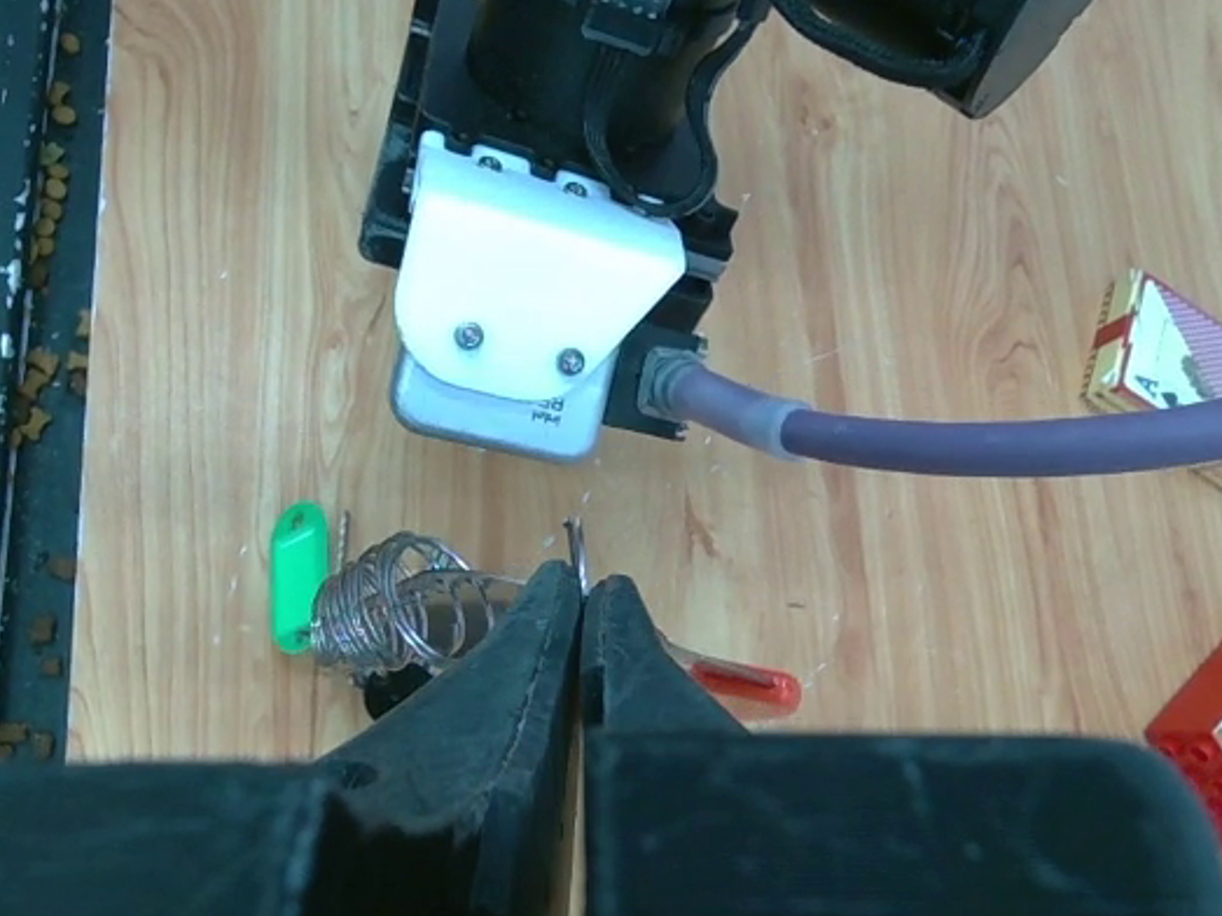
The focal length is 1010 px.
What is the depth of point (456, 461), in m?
0.343
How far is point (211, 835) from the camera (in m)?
0.032
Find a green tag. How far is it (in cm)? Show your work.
Location: (302, 536)
Endpoints: (301, 503), (301, 653)
Apparent size = 653 - 503 = 150 px
Actual size ≈ 4.6 cm
Distance = focal length × actual size / apparent size = 1010 × 4.6 / 150 = 31.0 cm
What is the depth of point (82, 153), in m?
0.335
